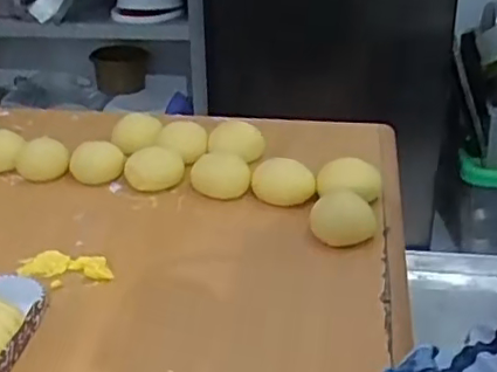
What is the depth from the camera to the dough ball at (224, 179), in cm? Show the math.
Edge pixels: (189, 176), (250, 176)
True size parallel to the image plane ≈ 6.2 cm
Size in pixels = 250 - 189 = 61 px
Focal length ≈ 670 px
Distance from the camera = focal length * true size / size in pixels = 670 * 6.2 / 61 = 68.1 cm
